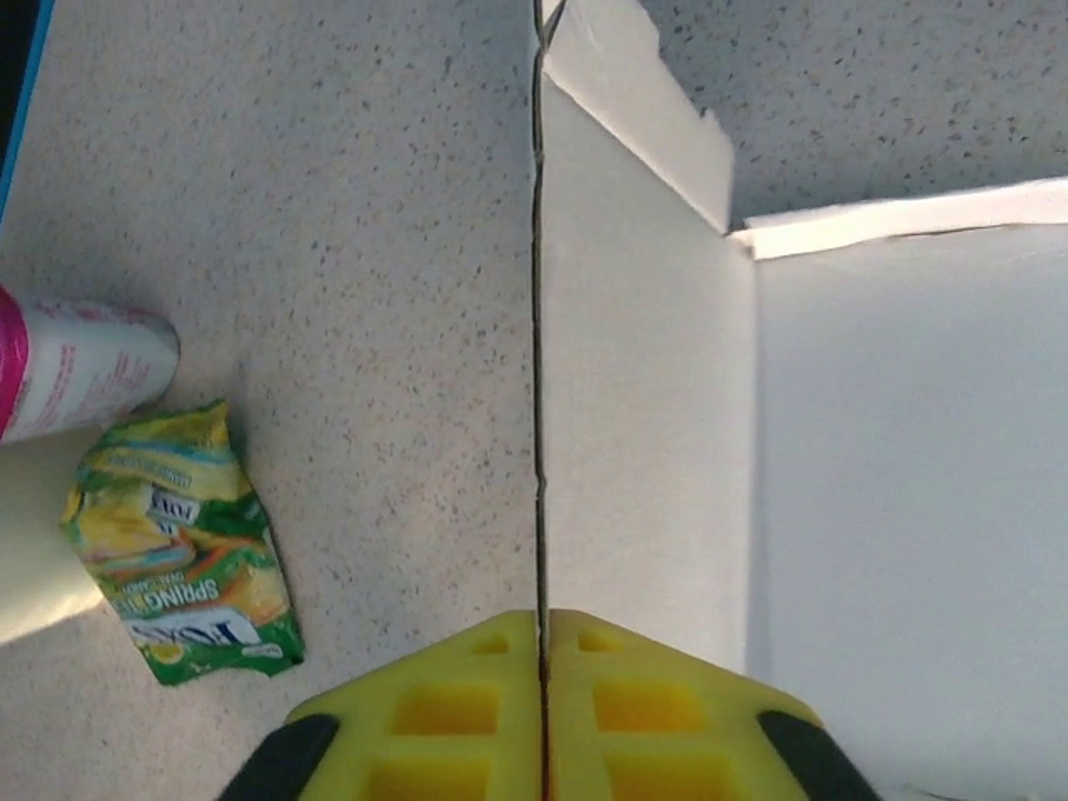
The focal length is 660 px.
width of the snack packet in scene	3.8in
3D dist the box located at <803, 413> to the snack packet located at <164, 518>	11.7in
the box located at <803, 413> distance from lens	9.4in
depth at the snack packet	12.6in
